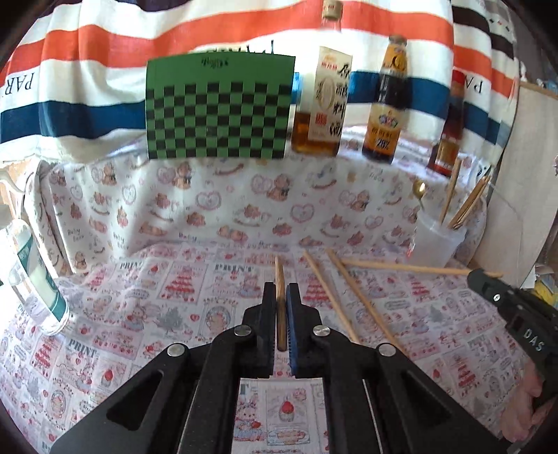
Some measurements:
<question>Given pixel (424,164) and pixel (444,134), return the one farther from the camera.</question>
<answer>pixel (424,164)</answer>
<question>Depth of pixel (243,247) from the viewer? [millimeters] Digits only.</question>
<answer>334</answer>
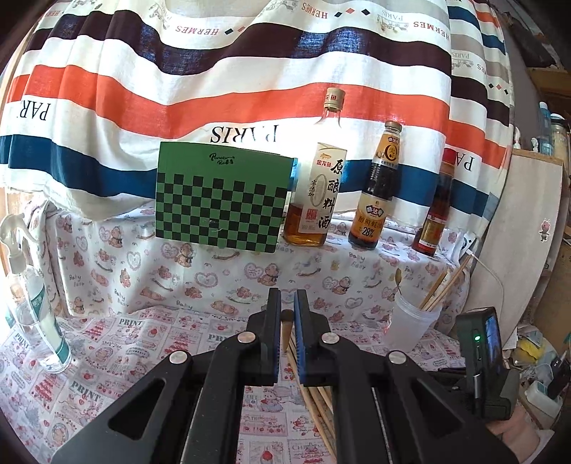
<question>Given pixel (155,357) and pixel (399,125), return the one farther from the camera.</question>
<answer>pixel (399,125)</answer>
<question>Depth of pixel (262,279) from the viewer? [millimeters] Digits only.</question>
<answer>334</answer>
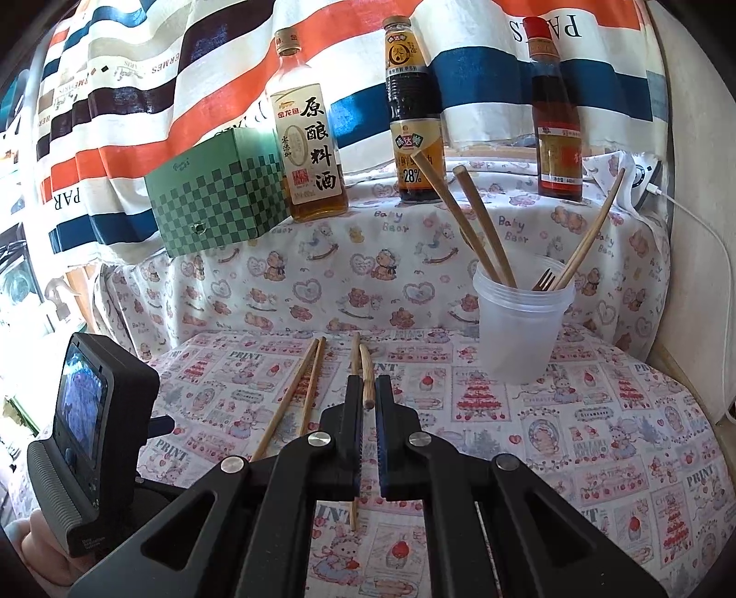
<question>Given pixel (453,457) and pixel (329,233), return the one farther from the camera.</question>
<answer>pixel (329,233)</answer>
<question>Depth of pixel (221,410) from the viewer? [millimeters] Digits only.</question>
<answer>265</answer>
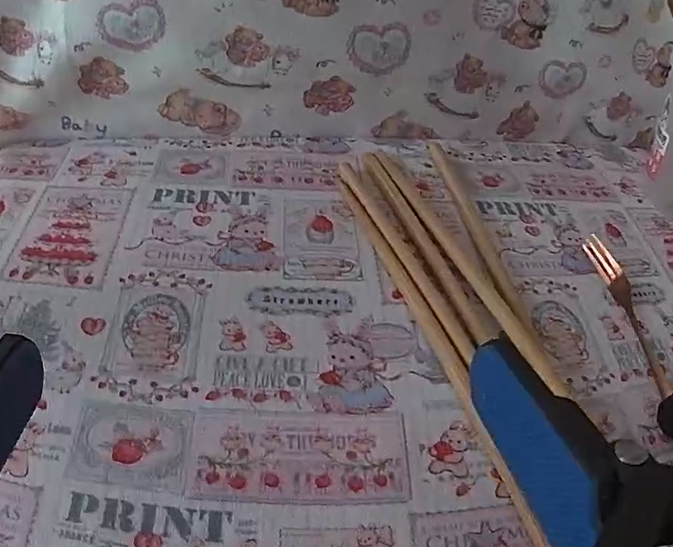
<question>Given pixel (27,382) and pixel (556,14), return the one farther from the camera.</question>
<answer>pixel (556,14)</answer>
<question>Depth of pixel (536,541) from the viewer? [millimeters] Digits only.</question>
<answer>151</answer>
